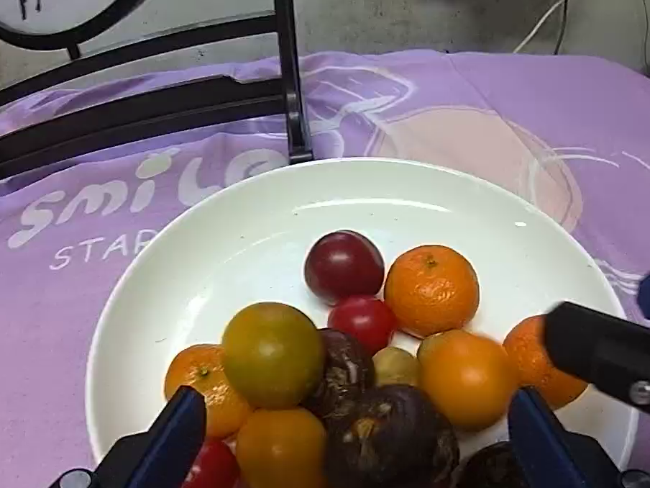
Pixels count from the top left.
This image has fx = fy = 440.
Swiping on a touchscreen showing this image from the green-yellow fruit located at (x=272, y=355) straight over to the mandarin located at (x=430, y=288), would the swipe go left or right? right
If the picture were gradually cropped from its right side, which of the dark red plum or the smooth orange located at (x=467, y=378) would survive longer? the dark red plum
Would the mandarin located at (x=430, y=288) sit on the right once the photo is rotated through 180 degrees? no
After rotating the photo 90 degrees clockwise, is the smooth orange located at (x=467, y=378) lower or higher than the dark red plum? lower
